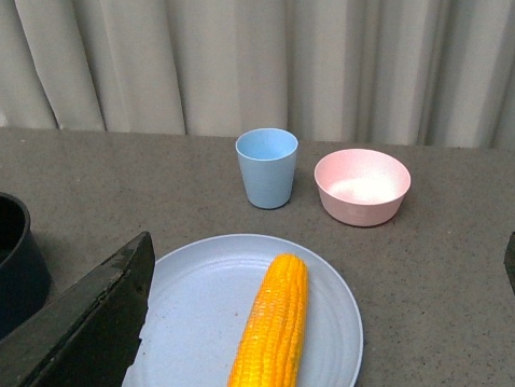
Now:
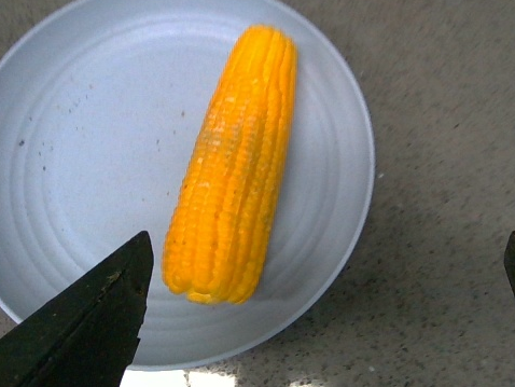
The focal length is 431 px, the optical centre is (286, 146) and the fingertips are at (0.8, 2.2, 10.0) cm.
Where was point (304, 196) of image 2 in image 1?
[320, 364]
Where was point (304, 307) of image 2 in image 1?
out of view
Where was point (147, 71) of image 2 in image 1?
[213, 291]
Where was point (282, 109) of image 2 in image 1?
[300, 296]
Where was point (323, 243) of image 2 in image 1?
out of view
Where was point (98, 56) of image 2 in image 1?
[182, 284]
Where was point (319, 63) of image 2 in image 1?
[322, 276]
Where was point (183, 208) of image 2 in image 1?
[240, 354]
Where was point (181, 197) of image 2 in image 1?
[239, 349]
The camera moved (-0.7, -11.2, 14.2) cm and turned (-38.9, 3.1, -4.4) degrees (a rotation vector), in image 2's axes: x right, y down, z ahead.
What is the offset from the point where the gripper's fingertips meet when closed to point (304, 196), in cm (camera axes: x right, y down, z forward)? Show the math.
Same point in image 1: (320, 364)
Lens distortion: small
Without the rotation = (320, 364) rotated by (38.9, -3.1, 4.4) degrees = (289, 55)
Shift in y = 55 − 196 = -141 px
Pixels from centre = 55 − 146 = -91 px
Depth = (focal length × move down − pixels from centre × move ahead) ÷ shift = (431 × (-11.2) − (-91) × 14.2) ÷ (-141) = (-4827.2 − (-1292.2)) ÷ (-141) = -3535 ÷ (-141) = 25.1 cm
Right of the camera = (x − centre x) × depth ÷ focal length = (304 − 286) × 25.1 ÷ 431 = 1.0 cm
Down from the camera = (y − centre y) × depth ÷ focal length = (196 − 146) × 25.1 ÷ 431 = 2.9 cm
From the fingertips = (right, down, depth) − fingertips = (1.0, 2.9, 25.1) − (0.8, 2.2, 10.0) = (0.2, 0.7, 15.1) cm
Between the fingers? no
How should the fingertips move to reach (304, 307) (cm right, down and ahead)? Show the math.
Same point in image 1: out of view, so can't triangulate
Depth by eye ≈ 20.8 cm
Right of the camera = (x − centre x) × depth ÷ focal length = (304 − 286) × 20.8 ÷ 431 = 0.9 cm
Down from the camera = (y − centre y) × depth ÷ focal length = (307 − 146) × 20.8 ÷ 431 = 7.8 cm
From the fingertips = (right, down, depth) − fingertips = (0.9, 7.8, 20.8) − (0.8, 2.2, 10.0) = (0.1, 5.6, 10.8) cm
Between the fingers? no
